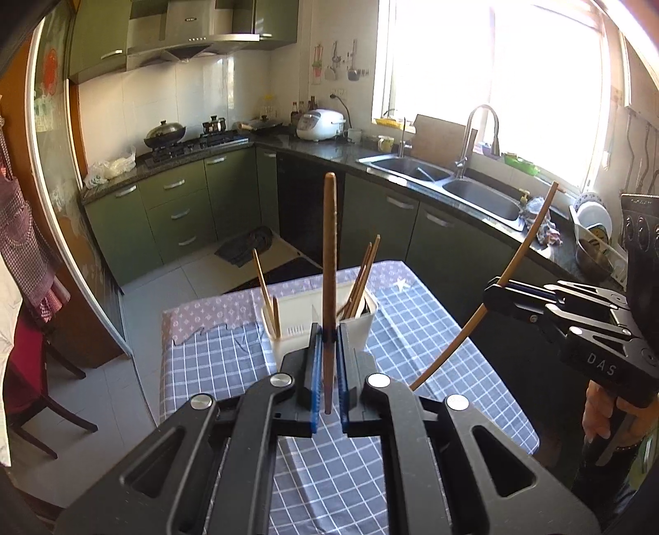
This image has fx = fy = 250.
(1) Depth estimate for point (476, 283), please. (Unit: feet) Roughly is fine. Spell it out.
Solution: Three feet.
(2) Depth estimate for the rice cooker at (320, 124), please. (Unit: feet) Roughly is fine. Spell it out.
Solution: Five feet.
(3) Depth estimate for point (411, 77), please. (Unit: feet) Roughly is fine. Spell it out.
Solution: Four feet.
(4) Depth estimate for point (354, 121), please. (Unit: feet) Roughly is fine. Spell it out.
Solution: Five feet.
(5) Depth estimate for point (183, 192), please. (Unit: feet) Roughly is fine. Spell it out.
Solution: Five feet.
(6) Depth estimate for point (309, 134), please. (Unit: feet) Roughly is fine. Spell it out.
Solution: Five feet.
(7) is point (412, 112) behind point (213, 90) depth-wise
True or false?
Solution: False.
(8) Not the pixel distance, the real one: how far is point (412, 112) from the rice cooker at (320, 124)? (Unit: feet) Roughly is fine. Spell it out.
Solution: Two feet.
